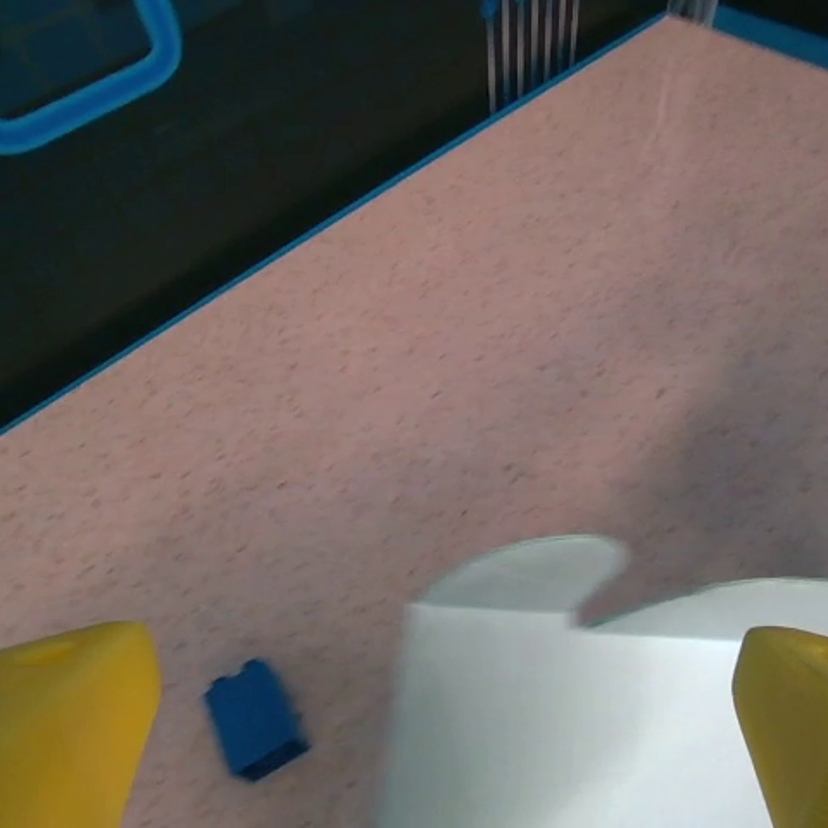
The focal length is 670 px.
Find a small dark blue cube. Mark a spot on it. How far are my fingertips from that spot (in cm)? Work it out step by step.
Where the fingertips would meet: pixel (443, 659), depth: about 9.3 cm
Small dark blue cube: pixel (256, 725), depth: about 29.5 cm
Ahead = object depth - fingertip depth = 29.5 - 9.3 = 20.2 cm
Right of the fingertips: about -8.0 cm
Down from the fingertips: about 10.4 cm
Distance = sqrt(ahead^2 + right^2 + down^2) = sqrt(20.2^2 + (-8.0)^2 + 10.4^2) = 24.1 cm
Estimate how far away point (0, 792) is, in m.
0.06
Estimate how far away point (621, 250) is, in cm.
49.1
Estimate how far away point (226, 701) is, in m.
0.30
